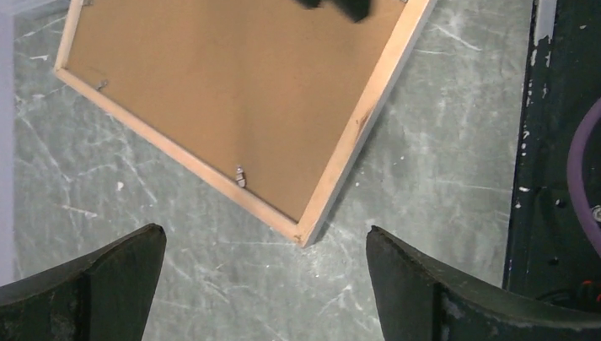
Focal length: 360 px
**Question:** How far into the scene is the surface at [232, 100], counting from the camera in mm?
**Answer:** 367 millimetres.

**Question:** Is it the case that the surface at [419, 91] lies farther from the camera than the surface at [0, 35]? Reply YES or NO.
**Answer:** NO.

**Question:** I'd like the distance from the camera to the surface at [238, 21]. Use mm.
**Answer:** 364 millimetres.

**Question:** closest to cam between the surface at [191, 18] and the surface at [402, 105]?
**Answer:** The surface at [402, 105].

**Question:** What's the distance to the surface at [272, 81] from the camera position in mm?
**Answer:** 346 millimetres.

